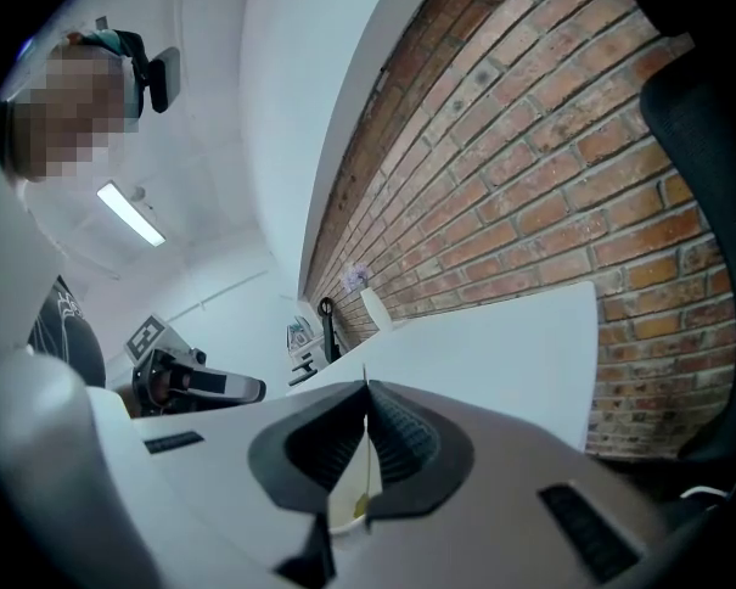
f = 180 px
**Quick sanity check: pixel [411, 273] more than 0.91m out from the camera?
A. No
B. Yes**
A

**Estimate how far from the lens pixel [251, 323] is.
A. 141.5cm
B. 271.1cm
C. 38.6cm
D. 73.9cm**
B

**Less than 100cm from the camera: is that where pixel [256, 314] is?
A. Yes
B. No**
B

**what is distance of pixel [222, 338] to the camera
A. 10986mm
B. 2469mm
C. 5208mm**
B

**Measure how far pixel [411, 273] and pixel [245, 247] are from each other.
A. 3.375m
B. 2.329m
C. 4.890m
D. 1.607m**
A

